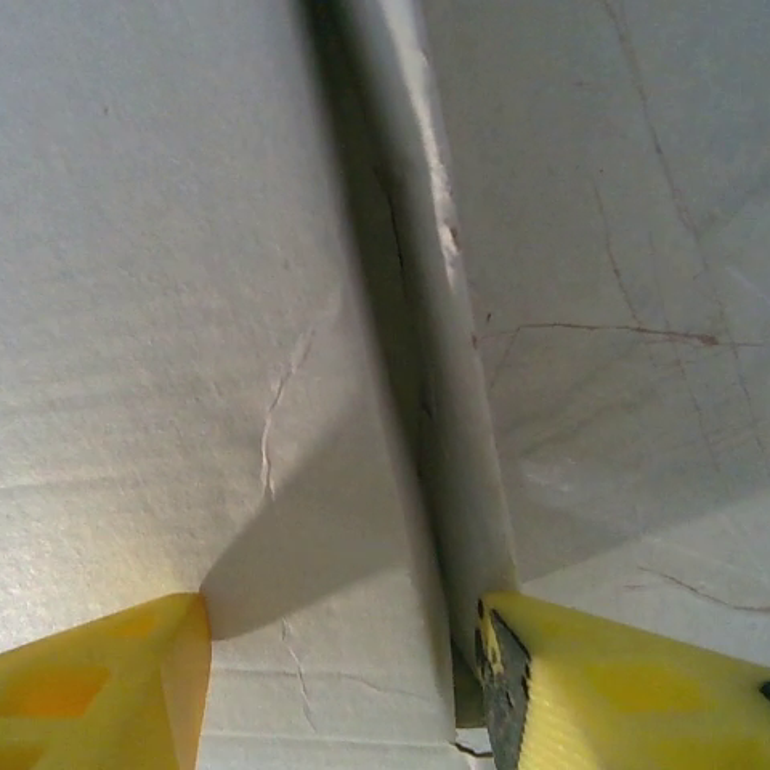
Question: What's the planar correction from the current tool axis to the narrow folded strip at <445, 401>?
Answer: I'd say 16 mm to the right and 26 mm up.

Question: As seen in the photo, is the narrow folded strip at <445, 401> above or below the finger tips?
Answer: The narrow folded strip at <445, 401> appears above the finger tips in the photo.

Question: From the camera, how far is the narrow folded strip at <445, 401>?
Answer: Roughly 99 mm from the viewpoint.

